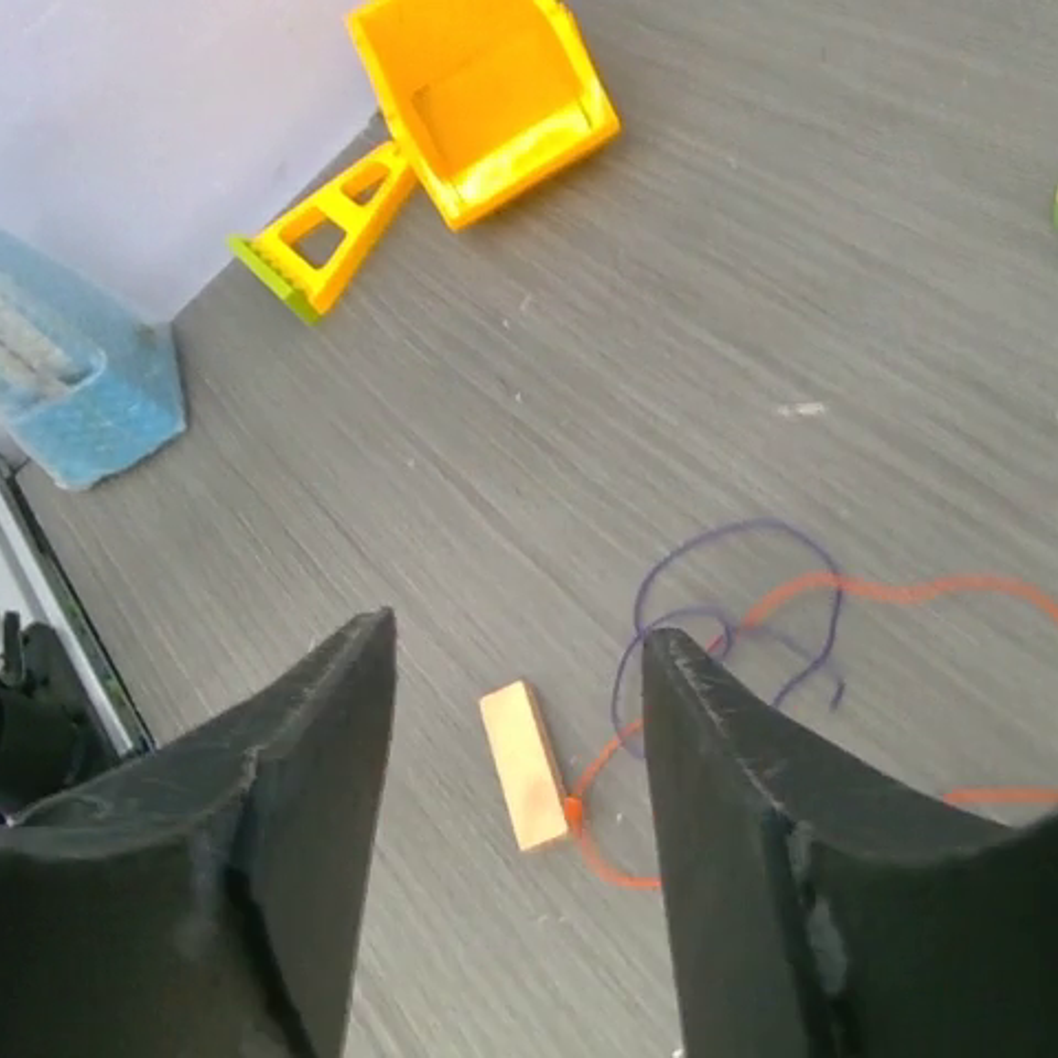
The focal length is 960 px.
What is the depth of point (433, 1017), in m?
0.419
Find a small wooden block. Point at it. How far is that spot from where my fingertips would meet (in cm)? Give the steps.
Where the fingertips would meet: pixel (514, 640), depth ≈ 14.9 cm
Small wooden block: pixel (512, 717), depth ≈ 44.9 cm
Forward = object depth − fingertip depth = 44.9 − 14.9 = 30.0 cm
Right of the fingertips ≈ -0.7 cm
Down from the fingertips ≈ 7.0 cm
Distance = √(forward² + right² + down²) = √(30.0² + (-0.7)² + 7.0²) = 30.8 cm
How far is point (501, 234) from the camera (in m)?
0.605
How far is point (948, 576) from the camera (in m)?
0.411
